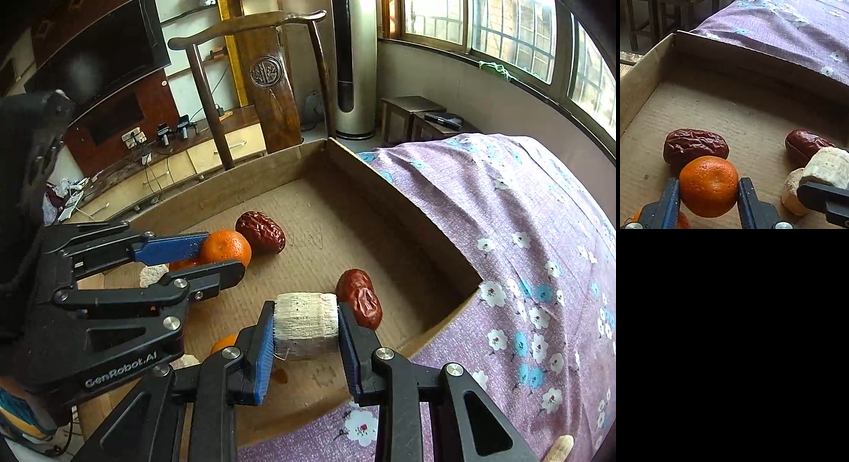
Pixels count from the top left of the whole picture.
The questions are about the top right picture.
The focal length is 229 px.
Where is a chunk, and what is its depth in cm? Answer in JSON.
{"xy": [830, 167], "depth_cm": 11.5}
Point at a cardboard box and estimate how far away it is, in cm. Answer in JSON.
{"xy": [620, 112], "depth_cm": 17.4}
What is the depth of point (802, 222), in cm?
14.5
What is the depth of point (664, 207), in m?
0.093
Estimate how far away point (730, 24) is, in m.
0.312
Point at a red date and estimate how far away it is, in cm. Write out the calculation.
Pixel: (695, 144)
Edge pixels: (663, 151), (724, 139)
Span in the image = √((724 - 663)² + (151 - 139)²) = 62 px
Real span ≈ 4.2 cm
Depth = focal length · real span / span in the image = 229 · 4.2 / 62 = 15.5 cm
